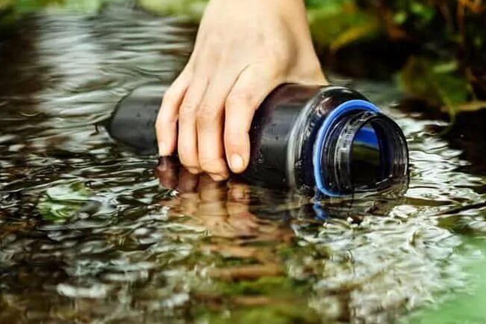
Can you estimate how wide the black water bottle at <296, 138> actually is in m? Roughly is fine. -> 0.07 meters
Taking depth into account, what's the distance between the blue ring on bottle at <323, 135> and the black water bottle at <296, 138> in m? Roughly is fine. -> Just about 0.02 meters.
